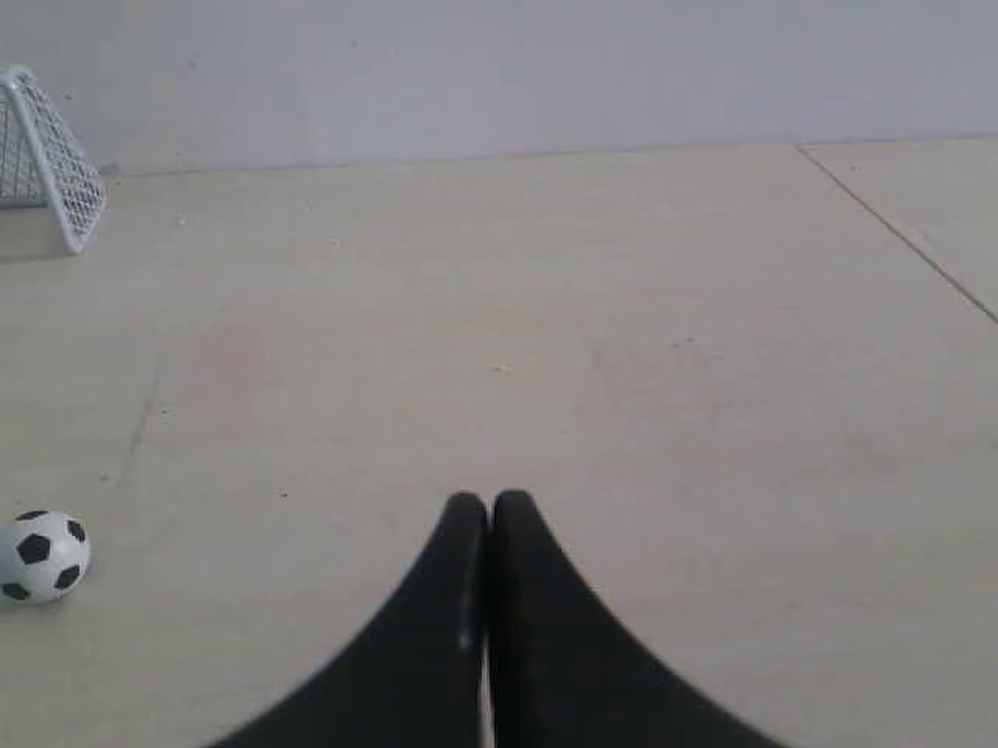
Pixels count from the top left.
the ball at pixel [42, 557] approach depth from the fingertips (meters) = 0.151
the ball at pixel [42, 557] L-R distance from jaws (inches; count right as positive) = -6.8
